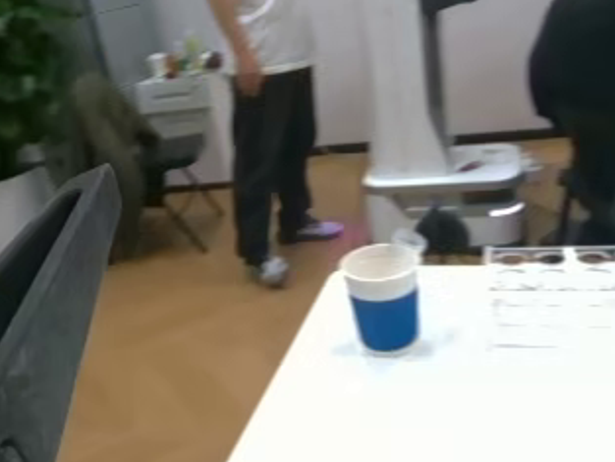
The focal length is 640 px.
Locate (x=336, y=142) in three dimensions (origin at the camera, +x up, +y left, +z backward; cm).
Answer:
(52.4, -17.6, -374.4)

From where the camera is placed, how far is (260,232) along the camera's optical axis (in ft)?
7.50

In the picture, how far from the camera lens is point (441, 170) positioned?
7.408 feet

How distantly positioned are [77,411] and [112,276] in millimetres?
874

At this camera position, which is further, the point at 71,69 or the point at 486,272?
the point at 71,69

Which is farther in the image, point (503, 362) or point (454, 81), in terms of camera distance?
point (454, 81)

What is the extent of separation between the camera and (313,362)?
629 millimetres

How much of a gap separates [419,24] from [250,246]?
37.72 inches

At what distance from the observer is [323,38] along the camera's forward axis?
348.6cm

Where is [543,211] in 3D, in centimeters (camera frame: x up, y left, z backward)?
(8.1, -95.5, -255.4)

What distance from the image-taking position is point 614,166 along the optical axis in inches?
47.12

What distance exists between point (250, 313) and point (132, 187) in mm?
781

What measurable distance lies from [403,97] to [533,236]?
724 millimetres

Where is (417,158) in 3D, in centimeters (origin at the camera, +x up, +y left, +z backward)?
(26.1, -39.5, -226.6)

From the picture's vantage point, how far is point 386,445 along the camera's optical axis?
512 mm

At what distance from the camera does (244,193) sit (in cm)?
224.8

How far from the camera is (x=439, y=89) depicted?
7.121ft

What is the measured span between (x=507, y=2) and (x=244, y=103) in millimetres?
1723

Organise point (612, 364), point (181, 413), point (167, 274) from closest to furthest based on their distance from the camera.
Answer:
point (612, 364), point (181, 413), point (167, 274)

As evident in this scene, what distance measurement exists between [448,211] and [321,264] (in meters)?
0.52

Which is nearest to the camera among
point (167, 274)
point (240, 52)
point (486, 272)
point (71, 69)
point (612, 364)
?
point (612, 364)

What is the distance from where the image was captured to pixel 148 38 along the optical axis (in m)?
3.48
